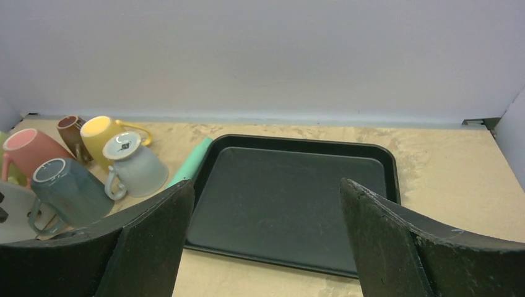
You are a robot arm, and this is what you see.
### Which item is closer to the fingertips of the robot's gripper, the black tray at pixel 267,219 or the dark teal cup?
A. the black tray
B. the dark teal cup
A

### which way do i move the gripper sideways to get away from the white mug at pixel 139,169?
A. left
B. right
B

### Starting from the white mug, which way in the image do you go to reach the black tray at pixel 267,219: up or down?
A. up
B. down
B

